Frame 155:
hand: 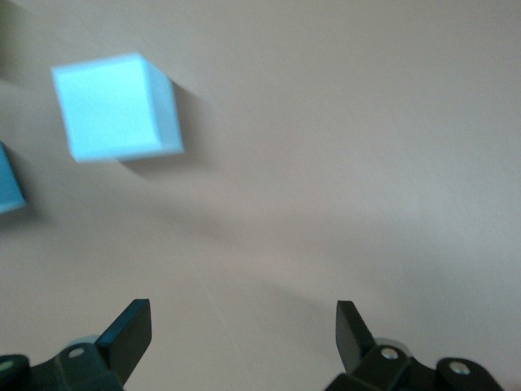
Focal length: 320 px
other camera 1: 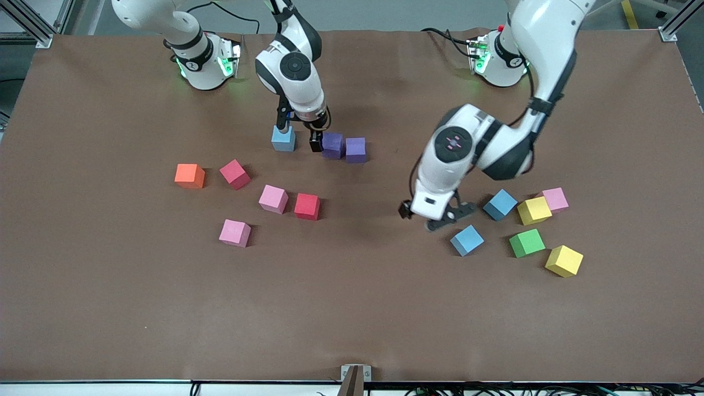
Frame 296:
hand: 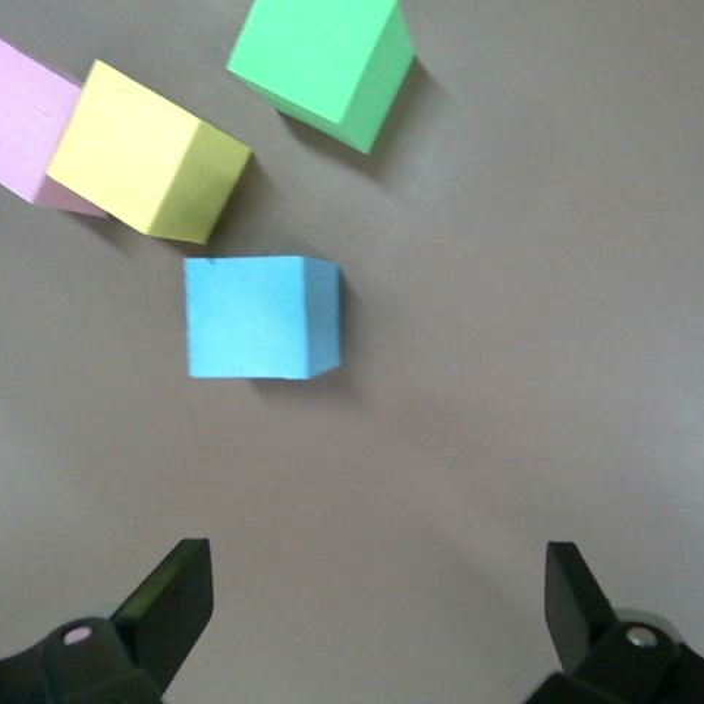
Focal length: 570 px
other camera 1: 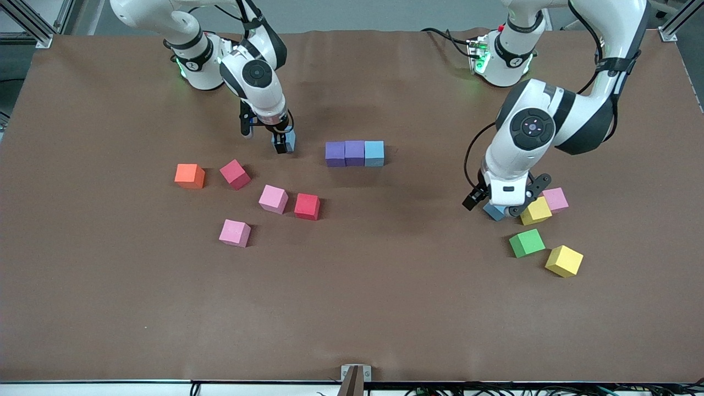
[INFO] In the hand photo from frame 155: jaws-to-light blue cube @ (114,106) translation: Left 3.4in, then up 4.7in, then forward 2.1in
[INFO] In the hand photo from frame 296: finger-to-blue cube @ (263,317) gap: 5.9in
